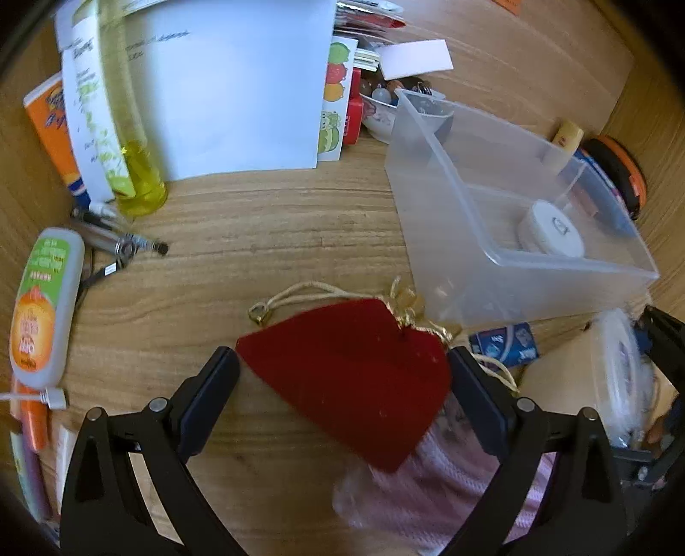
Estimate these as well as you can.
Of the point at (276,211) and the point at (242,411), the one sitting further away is the point at (276,211).
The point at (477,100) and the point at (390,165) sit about 218 mm from each other.
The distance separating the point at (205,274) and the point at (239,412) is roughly 79 mm.
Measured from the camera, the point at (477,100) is 264 mm away.
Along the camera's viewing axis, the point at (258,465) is 89 mm out.
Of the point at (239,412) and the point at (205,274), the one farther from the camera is the point at (205,274).
